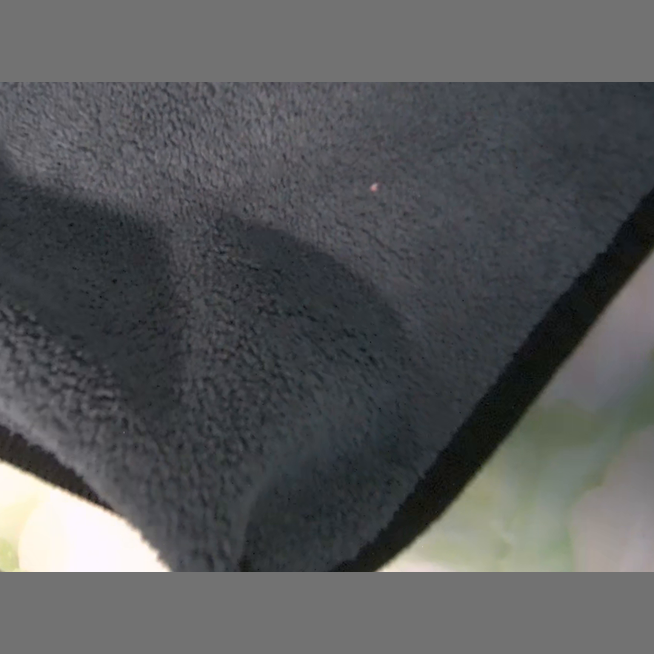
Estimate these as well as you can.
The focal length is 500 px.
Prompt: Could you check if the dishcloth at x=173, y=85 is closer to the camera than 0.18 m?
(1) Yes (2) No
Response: 1

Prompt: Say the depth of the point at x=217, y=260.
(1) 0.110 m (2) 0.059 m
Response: 1

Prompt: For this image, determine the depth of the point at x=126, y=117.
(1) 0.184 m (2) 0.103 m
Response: 2

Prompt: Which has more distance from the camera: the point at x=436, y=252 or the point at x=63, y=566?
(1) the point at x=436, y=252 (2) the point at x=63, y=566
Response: 2

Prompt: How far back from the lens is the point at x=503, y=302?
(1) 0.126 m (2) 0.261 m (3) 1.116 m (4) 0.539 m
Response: 1

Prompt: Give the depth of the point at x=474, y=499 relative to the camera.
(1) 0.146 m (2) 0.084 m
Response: 1

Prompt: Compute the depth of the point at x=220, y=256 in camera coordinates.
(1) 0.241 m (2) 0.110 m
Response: 2

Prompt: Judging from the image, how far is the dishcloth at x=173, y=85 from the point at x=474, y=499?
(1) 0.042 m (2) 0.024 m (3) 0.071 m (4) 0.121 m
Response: 4

